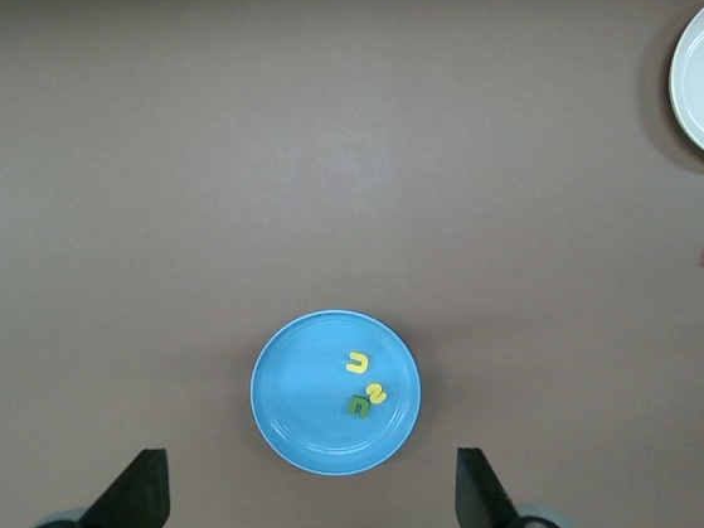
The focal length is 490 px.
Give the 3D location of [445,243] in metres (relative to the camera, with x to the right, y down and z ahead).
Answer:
(0.110, -0.024, 0.579)

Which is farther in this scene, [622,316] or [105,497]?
[622,316]

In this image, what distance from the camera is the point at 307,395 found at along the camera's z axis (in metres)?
0.583

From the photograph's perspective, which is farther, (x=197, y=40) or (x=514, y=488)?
(x=514, y=488)

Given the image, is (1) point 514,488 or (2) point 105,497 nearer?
(2) point 105,497

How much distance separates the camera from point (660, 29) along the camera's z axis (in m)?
0.564

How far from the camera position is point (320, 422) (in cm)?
58.5

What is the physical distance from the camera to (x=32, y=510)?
0.594 meters

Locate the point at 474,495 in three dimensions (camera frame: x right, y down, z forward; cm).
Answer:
(3.2, 6.1, 12.7)

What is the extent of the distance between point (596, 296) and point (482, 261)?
144 mm

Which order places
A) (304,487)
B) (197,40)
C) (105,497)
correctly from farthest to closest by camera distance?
(304,487)
(197,40)
(105,497)

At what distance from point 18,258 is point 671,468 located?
837 mm

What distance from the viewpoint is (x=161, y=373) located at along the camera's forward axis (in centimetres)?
58.5

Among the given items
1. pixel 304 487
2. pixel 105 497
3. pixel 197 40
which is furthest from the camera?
pixel 304 487

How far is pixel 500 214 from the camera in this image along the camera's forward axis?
577 millimetres

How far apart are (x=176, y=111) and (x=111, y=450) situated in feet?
1.375

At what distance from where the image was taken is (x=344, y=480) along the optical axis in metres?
0.596

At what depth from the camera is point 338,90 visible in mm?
566

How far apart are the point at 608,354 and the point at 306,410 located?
37.1 centimetres

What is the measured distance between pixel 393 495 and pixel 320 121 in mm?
461

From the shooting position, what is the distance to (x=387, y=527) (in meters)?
0.600

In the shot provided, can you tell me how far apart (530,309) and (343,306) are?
0.224 meters

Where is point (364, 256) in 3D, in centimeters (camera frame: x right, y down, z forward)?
(1.5, -0.9, 57.9)
